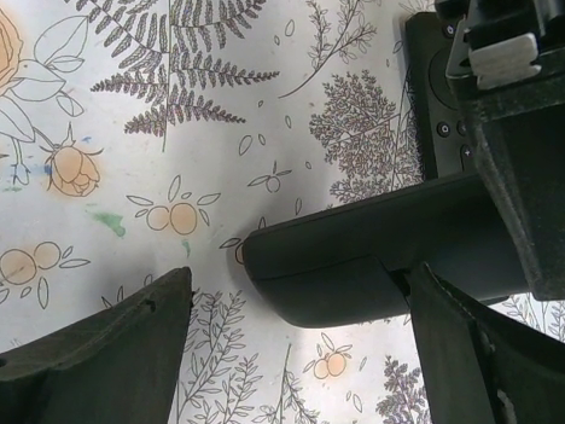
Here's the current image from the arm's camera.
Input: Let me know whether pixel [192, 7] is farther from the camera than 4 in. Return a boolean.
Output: true
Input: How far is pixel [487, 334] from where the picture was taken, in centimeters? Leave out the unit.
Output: 9.0
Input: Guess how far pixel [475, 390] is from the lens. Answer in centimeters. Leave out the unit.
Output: 9.1
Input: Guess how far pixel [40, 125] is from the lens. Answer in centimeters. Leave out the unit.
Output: 17.7
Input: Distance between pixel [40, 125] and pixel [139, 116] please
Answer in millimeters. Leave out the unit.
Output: 35
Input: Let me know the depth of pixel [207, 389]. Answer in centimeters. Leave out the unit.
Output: 19.1
